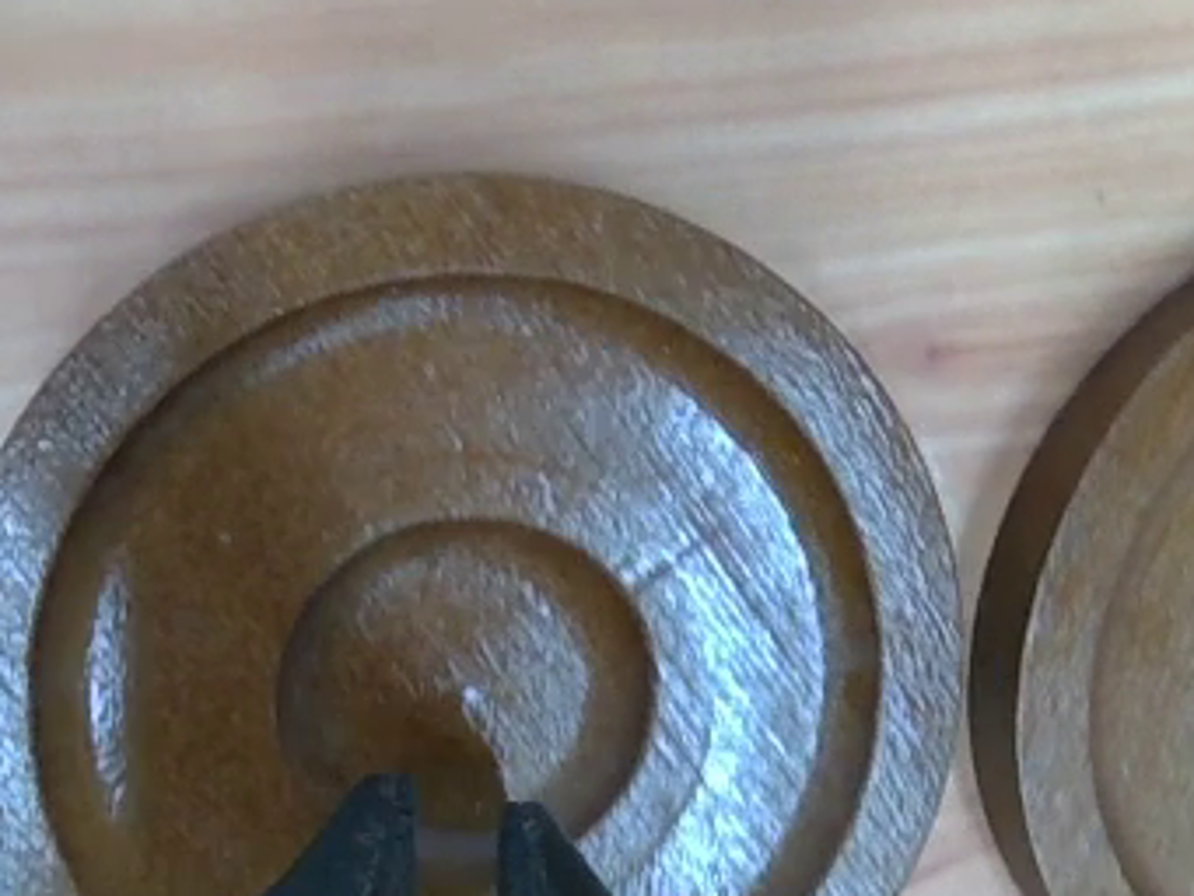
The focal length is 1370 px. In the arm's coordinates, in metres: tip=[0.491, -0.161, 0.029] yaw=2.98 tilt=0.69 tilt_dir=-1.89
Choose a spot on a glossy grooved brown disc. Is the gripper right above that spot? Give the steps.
Glossy grooved brown disc: pixel (484, 491)
Where the gripper would land: (446, 807)
Offset right in the picture: about 0.003 m
Offset up in the picture: about 0.035 m
Picture right, in the arm's axes = (cos(yaw), sin(yaw)) = (cos(2.98), sin(2.98)) = (-0.987, 0.161)
Picture up, in the arm's axes = (-sin(yaw), cos(yaw)) = (-0.161, -0.987)
Move = offset right * picture right + offset up * picture up = 0.003 * (-0.987, 0.161) + 0.035 * (-0.161, -0.987) = (-0.009, -0.034) m
New position = tip + move = (0.491, -0.161) + (-0.009, -0.034) = (0.482, -0.195) m
Distance to move = sqrt((-0.009)^2 + (-0.034)^2) = 0.035 m
Lined up (within 0.02 m)? 0.035 >= 0.02, so no
